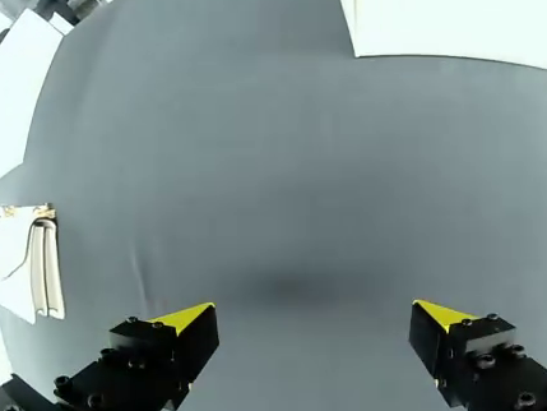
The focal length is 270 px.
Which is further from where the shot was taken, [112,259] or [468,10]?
[112,259]

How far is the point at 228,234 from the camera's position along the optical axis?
0.703 ft

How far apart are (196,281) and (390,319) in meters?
0.16

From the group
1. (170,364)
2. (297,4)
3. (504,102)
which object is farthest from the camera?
(297,4)

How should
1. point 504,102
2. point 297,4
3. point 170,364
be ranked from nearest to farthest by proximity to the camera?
point 170,364, point 504,102, point 297,4

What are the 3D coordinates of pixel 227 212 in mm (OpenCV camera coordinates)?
(-37, 6, 217)

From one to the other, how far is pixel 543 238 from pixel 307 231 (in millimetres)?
215

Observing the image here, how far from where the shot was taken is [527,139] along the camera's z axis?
0.16 meters

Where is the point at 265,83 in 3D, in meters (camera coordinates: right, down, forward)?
(-0.009, -0.109, 0.226)

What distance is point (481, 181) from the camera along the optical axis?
16.9cm

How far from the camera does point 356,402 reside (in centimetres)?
17.0

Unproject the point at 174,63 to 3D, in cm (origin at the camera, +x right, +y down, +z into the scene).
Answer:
(-11.8, -15.8, 26.0)

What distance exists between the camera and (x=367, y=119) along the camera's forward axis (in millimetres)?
199

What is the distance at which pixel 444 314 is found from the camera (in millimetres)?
80

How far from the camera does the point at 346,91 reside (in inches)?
8.15

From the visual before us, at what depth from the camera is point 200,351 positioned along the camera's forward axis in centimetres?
9.8

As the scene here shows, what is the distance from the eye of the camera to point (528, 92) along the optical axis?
0.16 meters

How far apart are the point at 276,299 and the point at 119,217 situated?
179mm

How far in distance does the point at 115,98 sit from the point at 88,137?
0.197 ft

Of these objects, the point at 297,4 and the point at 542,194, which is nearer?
the point at 542,194

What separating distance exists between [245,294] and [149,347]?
13.8cm

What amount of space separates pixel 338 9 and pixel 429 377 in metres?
0.36

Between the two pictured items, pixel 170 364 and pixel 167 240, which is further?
pixel 167 240
